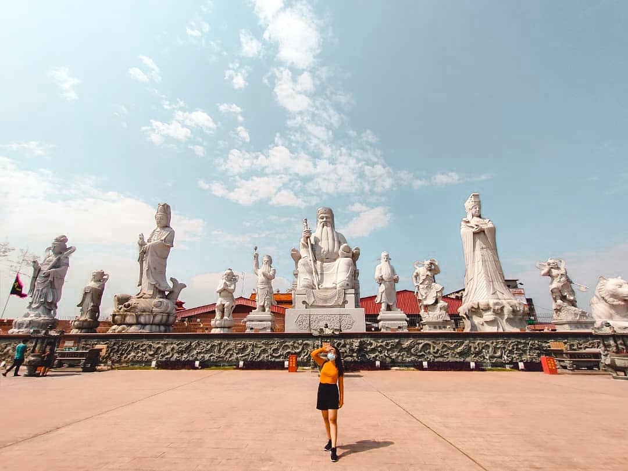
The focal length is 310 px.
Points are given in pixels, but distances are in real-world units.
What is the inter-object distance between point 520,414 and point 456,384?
2649mm

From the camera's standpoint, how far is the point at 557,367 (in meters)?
9.03

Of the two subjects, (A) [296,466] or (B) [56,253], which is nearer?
(A) [296,466]

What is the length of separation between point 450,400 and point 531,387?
8.18 ft

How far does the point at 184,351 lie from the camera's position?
9797 millimetres

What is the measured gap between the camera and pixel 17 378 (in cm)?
775

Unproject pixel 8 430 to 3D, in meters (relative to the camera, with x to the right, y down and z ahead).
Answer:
(-3.50, 2.23, 3.57)

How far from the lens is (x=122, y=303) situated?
12.4m

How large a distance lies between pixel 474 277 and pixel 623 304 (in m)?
3.98

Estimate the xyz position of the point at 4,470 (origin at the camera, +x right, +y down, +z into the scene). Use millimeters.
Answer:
(-2550, 1932, 2566)

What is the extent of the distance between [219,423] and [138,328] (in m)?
8.45

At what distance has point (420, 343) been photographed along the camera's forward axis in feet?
31.1

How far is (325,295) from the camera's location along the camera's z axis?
11484mm

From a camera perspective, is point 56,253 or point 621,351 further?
point 56,253

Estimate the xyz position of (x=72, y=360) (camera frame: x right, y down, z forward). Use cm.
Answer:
(-709, 367, 917)

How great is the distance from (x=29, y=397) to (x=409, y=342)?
8.86 meters

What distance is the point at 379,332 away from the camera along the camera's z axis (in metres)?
9.59

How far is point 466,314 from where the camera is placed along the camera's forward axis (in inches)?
437

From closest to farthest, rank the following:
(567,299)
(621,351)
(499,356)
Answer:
(621,351) → (499,356) → (567,299)

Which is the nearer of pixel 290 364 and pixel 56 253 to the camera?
pixel 290 364

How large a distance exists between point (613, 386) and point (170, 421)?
830 centimetres

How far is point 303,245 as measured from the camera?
13.5 metres

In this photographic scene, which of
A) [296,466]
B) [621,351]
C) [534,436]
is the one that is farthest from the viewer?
[621,351]
